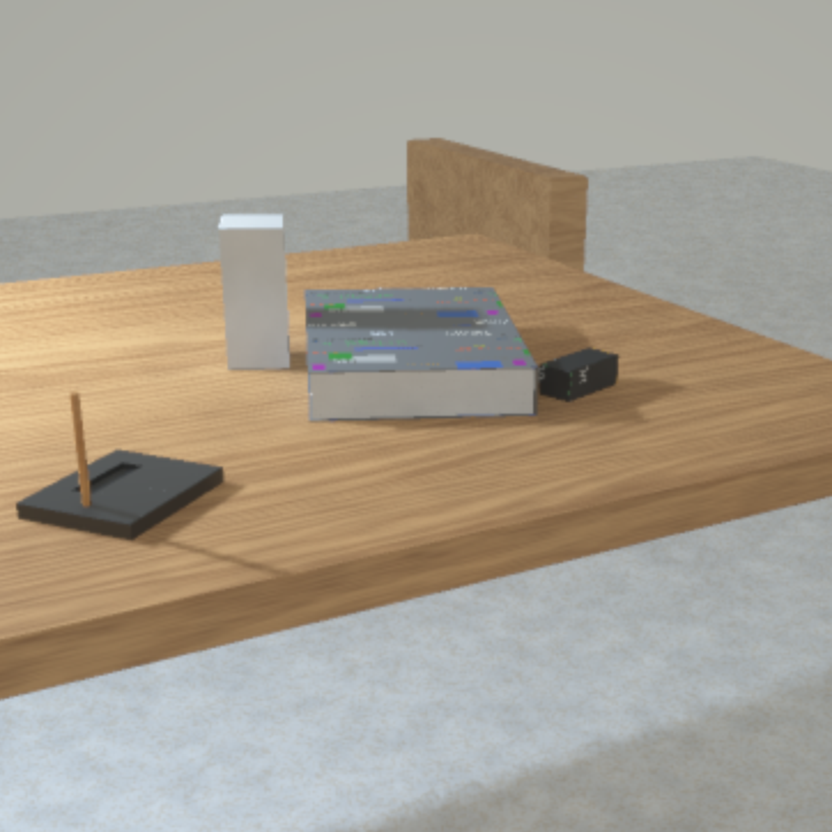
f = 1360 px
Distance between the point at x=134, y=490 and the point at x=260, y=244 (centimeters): 27.0
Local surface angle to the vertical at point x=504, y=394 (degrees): 0
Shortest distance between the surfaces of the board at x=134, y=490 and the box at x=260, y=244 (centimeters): 19.0
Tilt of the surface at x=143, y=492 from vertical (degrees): 90
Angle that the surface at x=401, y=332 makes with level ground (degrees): 0
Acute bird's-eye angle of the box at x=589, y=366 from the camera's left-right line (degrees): 47
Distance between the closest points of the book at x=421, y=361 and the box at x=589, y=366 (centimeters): 0.8
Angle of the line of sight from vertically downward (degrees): 71
